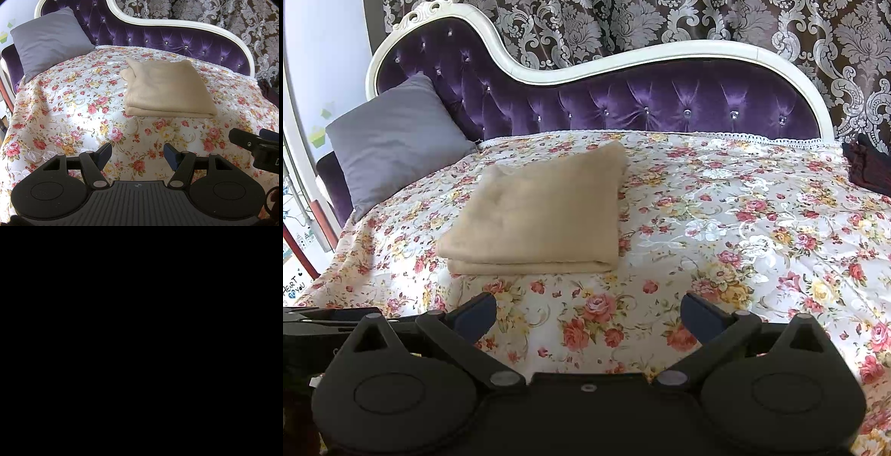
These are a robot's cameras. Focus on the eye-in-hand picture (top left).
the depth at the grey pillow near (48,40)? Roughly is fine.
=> Roughly 15 in.
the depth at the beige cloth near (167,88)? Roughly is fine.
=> Roughly 10 in.
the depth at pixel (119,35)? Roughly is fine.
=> Roughly 23 in.
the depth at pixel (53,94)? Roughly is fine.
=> Roughly 12 in.
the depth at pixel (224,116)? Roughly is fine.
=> Roughly 10 in.
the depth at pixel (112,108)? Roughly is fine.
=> Roughly 10 in.
